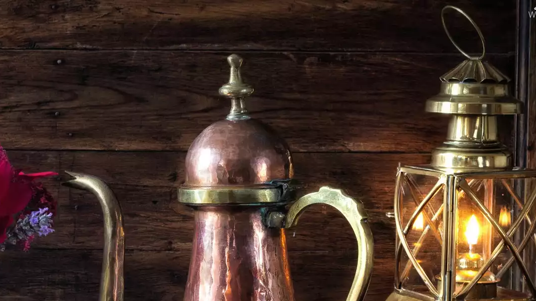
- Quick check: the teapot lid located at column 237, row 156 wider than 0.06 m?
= Yes
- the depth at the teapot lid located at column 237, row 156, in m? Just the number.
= 1.27
